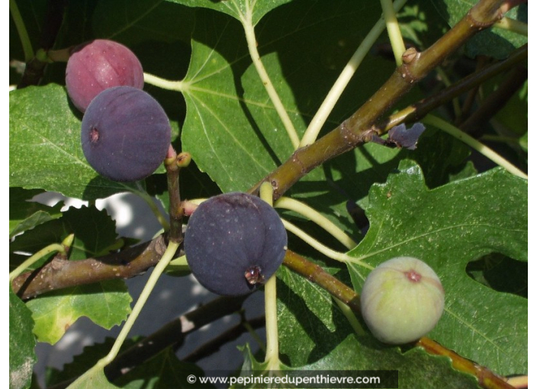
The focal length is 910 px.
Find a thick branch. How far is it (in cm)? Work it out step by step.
Location: (89, 269)
Edge pixels: (13, 287), (164, 251)
Size in pixels = sqrt((164 - 13)**2 + (287 - 251)**2) = 155 px
Physical size ~ 8.3 cm
Distance from the camera = focal length * physical size / size in pixels = 910 * 8.3 / 155 = 48.7 cm
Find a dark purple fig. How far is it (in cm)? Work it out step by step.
Location: (234, 243)
Edge pixels: (204, 286), (264, 201)
Size in pixels = sqrt((264 - 204)**2 + (286 - 201)**2) = 104 px
Physical size ~ 4.3 cm
Distance from the camera = focal length * physical size / size in pixels = 910 * 4.3 / 104 = 37.6 cm
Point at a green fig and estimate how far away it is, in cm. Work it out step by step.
Location: (402, 300)
Edge pixels: (382, 341), (420, 261)
Size in pixels = sqrt((420 - 382)**2 + (341 - 261)**2) = 89 px
Physical size ~ 3.7 cm
Distance from the camera = focal length * physical size / size in pixels = 910 * 3.7 / 89 = 37.8 cm
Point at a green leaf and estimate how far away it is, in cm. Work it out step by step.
Location: (451, 250)
Edge pixels: (403, 162), (524, 371)
Size in pixels = sqrt((524 - 403)**2 + (371 - 162)**2) = 241 px
Physical size ~ 11.7 cm
Distance from the camera = focal length * physical size / size in pixels = 910 * 11.7 / 241 = 44.2 cm
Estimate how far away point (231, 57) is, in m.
0.517
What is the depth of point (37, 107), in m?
0.504
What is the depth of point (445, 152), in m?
0.539
